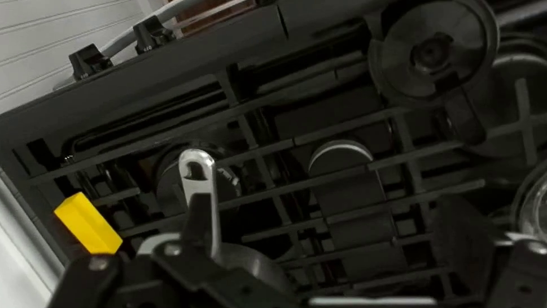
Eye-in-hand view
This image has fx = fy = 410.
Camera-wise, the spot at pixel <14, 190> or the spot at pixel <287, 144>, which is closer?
spot at pixel <287, 144>
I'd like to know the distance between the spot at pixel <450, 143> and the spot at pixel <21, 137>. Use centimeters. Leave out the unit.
45.8
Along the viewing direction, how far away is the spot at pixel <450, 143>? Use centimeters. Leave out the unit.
40.4
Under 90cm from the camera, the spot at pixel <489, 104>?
Yes.
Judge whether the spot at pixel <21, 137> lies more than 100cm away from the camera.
No.
